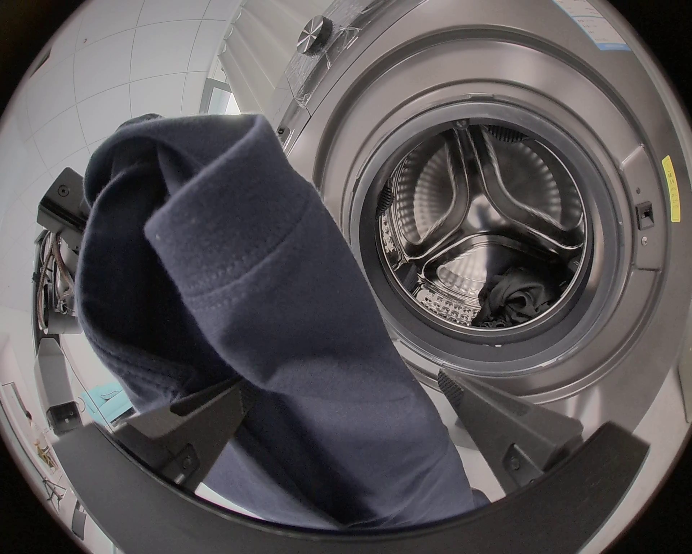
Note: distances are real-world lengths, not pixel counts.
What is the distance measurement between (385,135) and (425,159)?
304mm

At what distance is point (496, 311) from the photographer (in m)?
0.267

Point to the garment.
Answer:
(289, 325)

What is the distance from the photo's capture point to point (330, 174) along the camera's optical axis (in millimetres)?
239

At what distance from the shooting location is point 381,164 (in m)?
0.183

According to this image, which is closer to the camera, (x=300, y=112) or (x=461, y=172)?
(x=300, y=112)

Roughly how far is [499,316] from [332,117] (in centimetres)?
39.2

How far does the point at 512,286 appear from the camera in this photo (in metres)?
0.233

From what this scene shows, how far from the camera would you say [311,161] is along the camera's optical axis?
242 mm

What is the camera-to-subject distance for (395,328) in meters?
0.285

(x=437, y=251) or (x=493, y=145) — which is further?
(x=437, y=251)

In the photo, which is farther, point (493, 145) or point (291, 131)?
point (493, 145)

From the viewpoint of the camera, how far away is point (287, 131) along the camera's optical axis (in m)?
0.234

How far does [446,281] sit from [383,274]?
0.972 ft

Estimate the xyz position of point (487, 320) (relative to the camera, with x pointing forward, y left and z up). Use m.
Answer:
(0.289, -0.258, -0.079)

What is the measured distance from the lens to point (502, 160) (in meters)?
0.277

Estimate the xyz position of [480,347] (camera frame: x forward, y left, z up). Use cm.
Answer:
(23.7, -20.3, -10.7)

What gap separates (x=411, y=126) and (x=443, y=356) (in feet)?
0.967
